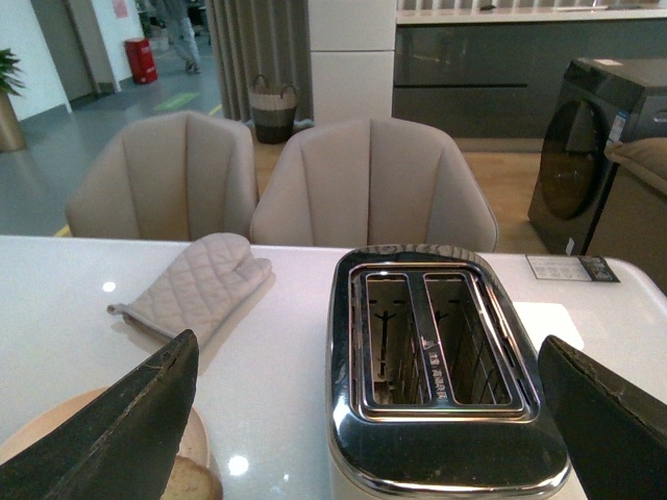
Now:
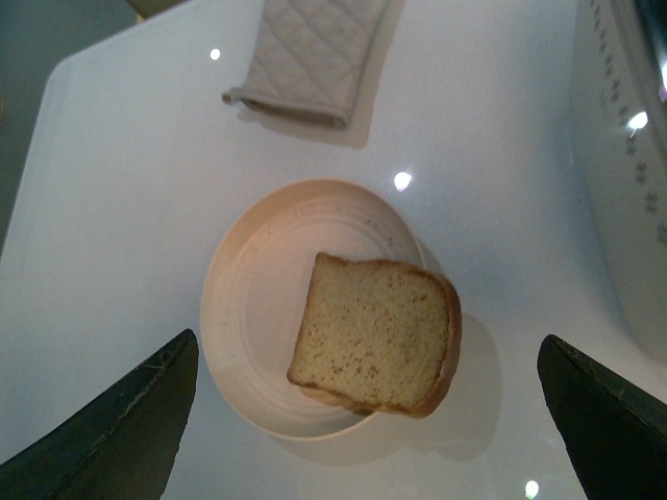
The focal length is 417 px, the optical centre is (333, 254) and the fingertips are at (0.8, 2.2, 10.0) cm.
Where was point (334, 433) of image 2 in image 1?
out of view
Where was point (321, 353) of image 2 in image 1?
out of view
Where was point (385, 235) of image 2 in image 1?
[187, 443]
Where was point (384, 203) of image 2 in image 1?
[196, 415]
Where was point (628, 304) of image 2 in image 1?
out of view
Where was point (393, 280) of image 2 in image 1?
[177, 473]
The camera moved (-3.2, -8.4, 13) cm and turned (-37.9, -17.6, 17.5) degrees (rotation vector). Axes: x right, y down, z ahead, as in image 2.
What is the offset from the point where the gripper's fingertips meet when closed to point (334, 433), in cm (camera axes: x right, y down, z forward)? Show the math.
Same point in image 1: out of view, so can't triangulate
Estimated depth ≈ 31.5 cm
Right of the camera = (x − centre x) × depth / focal length = (334 − 333) × 31.5 / 417 = 0.1 cm
Down from the camera = (y − centre y) × depth / focal length = (433 − 254) × 31.5 / 417 = 13.5 cm
From the fingertips = (right, down, depth) − fingertips = (0.1, 13.5, 31.5) − (0.8, 2.2, 10.0) = (-0.7, 11.3, 21.5) cm
Is that point where the fingertips would close? no
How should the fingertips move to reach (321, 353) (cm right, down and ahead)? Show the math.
Same point in image 1: out of view, so can't triangulate
Estimated depth ≈ 33.1 cm
Right of the camera = (x − centre x) × depth / focal length = (321 − 333) × 33.1 / 417 = -1.0 cm
Down from the camera = (y − centre y) × depth / focal length = (353 − 254) × 33.1 / 417 = 7.9 cm
From the fingertips = (right, down, depth) − fingertips = (-1.0, 7.9, 33.1) − (0.8, 2.2, 10.0) = (-1.8, 5.7, 23.1) cm
Is that point where the fingertips would close? no
